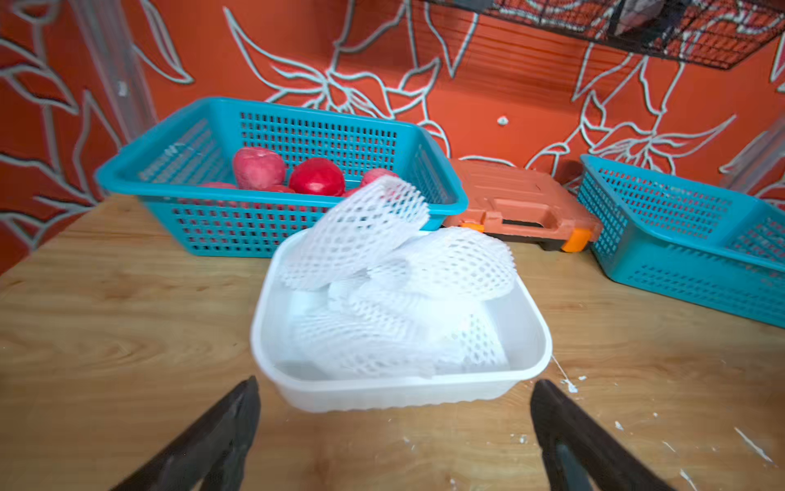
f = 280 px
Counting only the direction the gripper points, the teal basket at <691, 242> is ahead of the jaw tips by 0.230 metres.
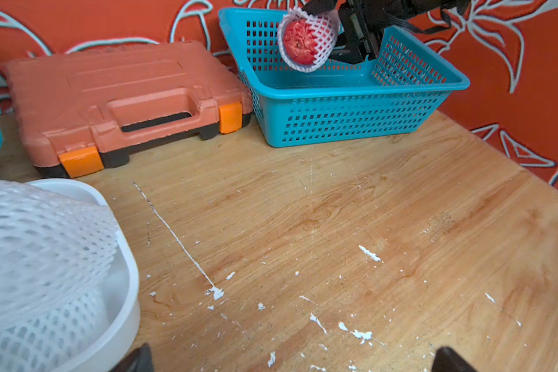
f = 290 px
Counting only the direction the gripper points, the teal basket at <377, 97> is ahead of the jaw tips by 0.353 metres.
